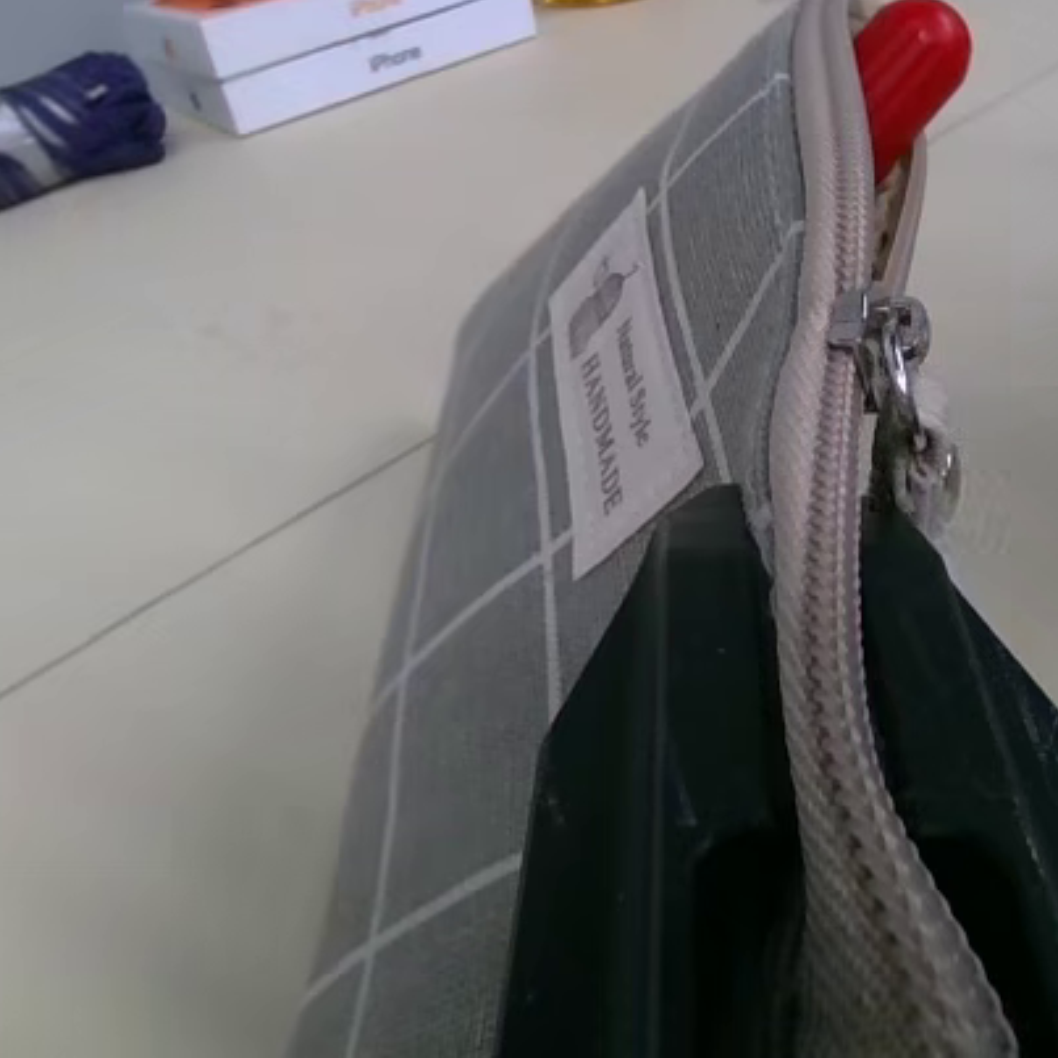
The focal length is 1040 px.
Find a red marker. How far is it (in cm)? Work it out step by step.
Pixel: (909, 64)
Endpoints: (854, 47), (938, 110)
Size in the image = √((938 − 854)² + (110 − 47)²) = 105 px
Actual size ≈ 1.3 cm
Depth = focal length × actual size / size in the image = 1040 × 1.3 / 105 = 12.9 cm
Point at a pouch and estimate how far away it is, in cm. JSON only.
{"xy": [626, 402], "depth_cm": 13.2}
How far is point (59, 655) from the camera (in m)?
0.21
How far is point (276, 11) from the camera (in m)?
0.49
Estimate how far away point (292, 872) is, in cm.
16.1
